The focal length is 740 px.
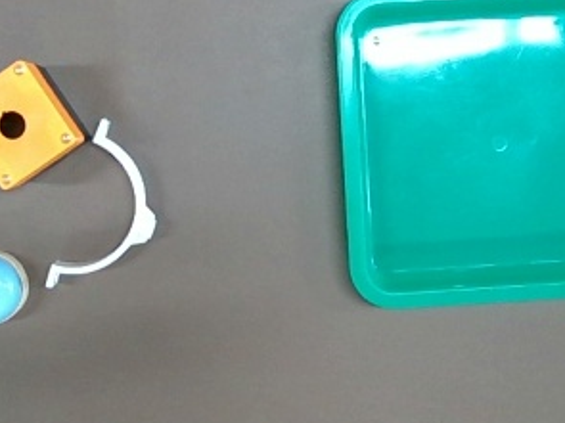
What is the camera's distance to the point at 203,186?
0.638 metres

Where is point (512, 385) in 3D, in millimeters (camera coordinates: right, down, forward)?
(201, 153, 671)

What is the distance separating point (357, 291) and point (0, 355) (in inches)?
12.58

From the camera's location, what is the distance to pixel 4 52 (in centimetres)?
61.5

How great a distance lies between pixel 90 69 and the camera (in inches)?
24.44

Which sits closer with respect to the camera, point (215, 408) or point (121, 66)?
point (121, 66)

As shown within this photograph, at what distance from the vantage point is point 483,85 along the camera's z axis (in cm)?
63.7

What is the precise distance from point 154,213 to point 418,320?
0.815 feet

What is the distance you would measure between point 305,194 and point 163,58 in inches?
6.62

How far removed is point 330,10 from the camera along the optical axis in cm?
62.4

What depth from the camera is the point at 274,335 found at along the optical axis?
0.657 m

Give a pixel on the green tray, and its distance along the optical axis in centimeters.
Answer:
(541,286), 63.6 centimeters

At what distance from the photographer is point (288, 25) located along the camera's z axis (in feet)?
2.048

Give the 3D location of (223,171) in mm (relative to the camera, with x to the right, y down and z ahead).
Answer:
(-52, -35, 637)

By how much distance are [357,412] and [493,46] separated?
338 mm

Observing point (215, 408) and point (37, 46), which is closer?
point (37, 46)

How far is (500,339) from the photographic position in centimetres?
66.6
